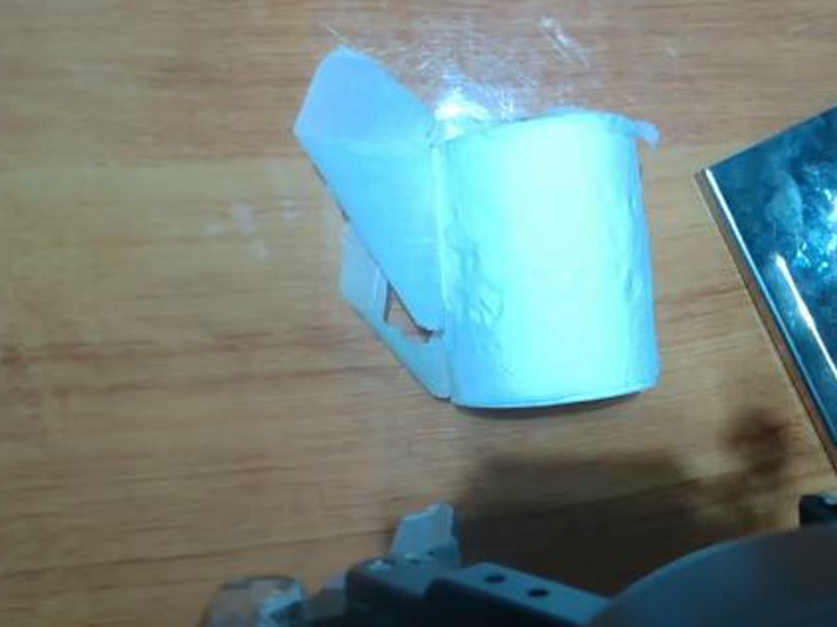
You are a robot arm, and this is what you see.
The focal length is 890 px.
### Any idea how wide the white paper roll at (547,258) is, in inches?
3.2 in.

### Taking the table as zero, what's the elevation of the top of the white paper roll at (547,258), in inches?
3.5 in.

